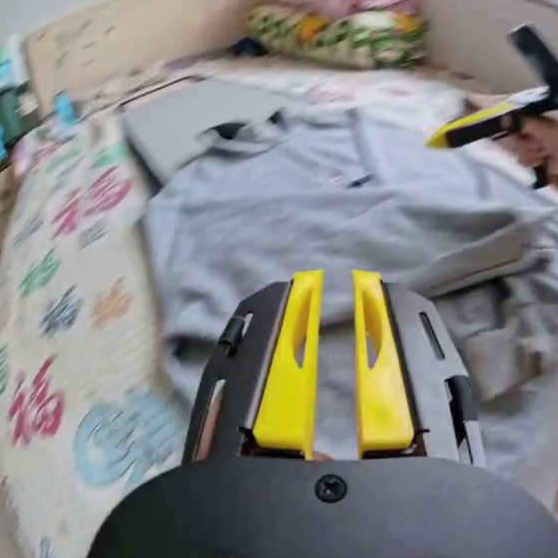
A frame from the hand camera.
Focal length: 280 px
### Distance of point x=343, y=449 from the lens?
Approx. 19.9 centimeters

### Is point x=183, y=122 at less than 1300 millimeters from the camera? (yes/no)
Yes

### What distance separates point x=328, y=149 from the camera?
Approx. 45.6 centimeters

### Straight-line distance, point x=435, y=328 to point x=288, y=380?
Approx. 5.1 centimeters

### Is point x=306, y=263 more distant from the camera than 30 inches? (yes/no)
No

